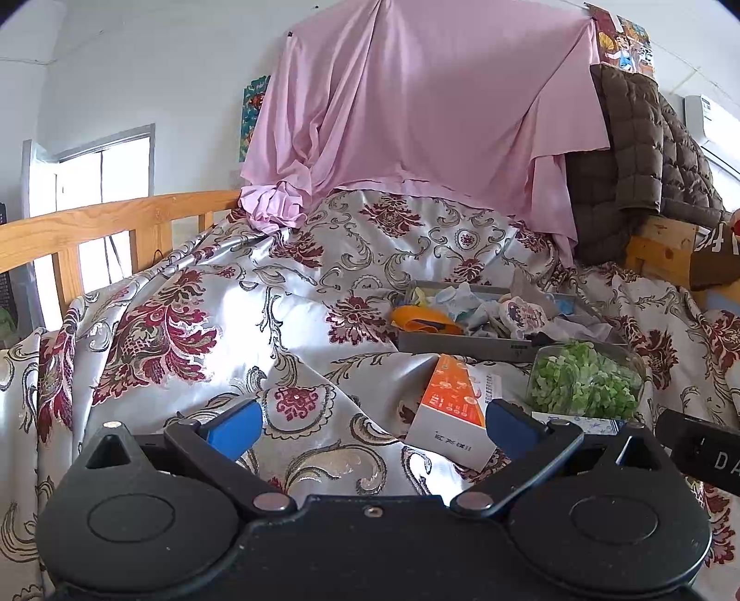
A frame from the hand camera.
closer one (the surface at 190,55, the surface at 658,204)	The surface at 658,204.
closer one (the surface at 443,411, the surface at 666,345)	The surface at 443,411.
closer one (the surface at 308,49, the surface at 474,261)	The surface at 474,261.
the surface at 261,78 depth (from camera)	42.4 inches.
Euclidean the surface at 666,345–the surface at 308,49	56.3 inches.
